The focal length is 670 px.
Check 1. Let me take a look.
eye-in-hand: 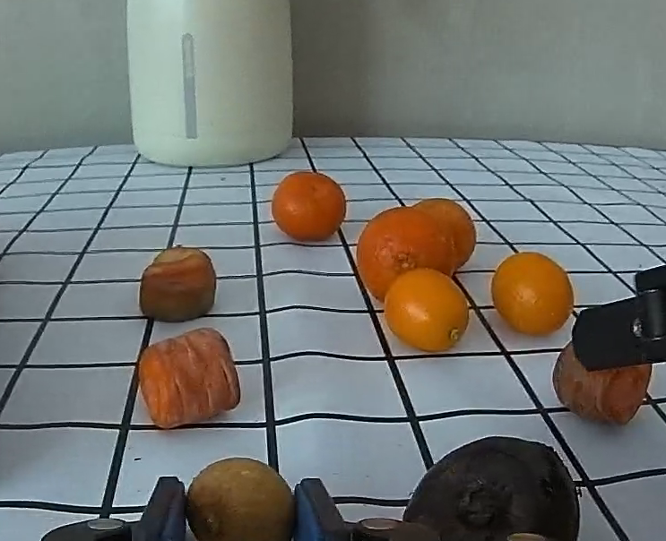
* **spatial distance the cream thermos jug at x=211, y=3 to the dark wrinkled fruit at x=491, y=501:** 43 cm.
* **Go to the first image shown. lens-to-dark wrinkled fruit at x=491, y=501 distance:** 14 cm.
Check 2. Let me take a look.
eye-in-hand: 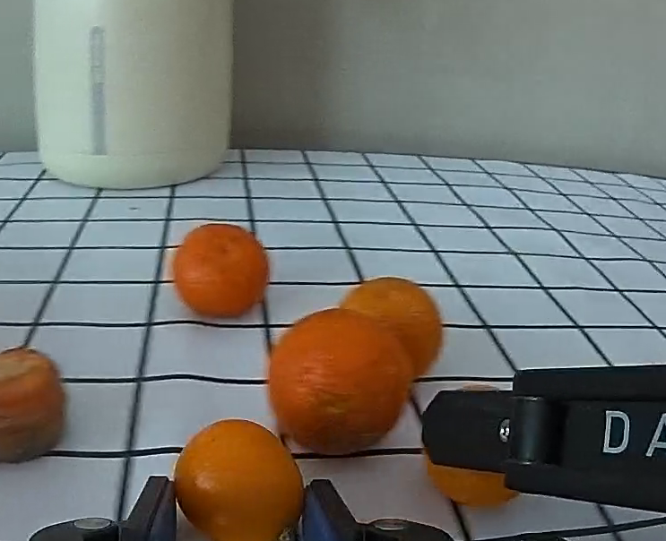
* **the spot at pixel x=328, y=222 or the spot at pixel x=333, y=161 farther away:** The spot at pixel x=333, y=161.
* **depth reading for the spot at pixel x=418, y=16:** 53 cm.
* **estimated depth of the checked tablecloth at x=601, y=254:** 38 cm.
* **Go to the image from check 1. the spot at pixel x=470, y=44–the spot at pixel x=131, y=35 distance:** 33 cm.
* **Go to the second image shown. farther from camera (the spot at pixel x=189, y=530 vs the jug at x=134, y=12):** The jug at x=134, y=12.
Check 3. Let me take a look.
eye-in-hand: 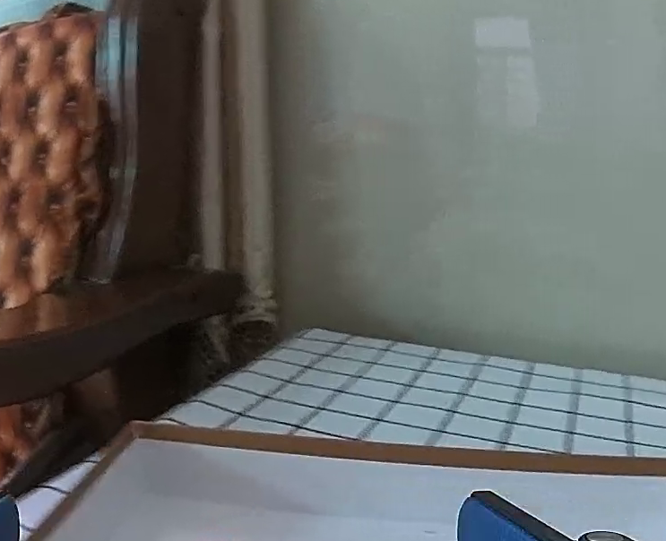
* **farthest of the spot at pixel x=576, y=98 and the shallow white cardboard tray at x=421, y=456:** The spot at pixel x=576, y=98.
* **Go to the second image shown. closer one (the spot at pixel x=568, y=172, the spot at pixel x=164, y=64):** The spot at pixel x=164, y=64.
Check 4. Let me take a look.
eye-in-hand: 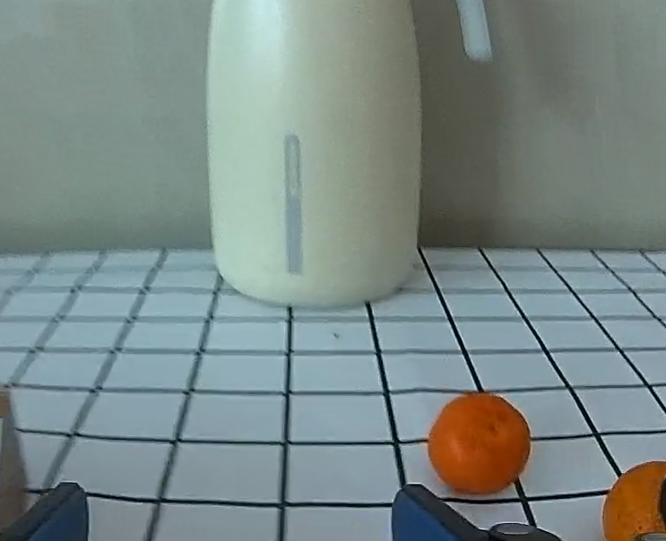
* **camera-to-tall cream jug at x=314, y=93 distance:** 36 cm.
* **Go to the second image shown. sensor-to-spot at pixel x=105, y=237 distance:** 34 cm.
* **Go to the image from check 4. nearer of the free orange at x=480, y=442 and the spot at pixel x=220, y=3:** The free orange at x=480, y=442.
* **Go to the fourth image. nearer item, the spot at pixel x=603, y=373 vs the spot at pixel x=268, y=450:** The spot at pixel x=268, y=450.
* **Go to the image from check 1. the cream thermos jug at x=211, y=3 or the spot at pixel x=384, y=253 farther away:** The cream thermos jug at x=211, y=3.
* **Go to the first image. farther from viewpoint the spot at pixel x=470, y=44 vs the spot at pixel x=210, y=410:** The spot at pixel x=470, y=44.
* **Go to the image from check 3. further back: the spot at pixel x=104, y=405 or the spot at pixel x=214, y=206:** The spot at pixel x=214, y=206.
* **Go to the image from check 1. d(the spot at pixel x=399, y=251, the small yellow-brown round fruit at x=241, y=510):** 16 cm.
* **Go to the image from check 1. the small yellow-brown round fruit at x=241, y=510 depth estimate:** 13 cm.
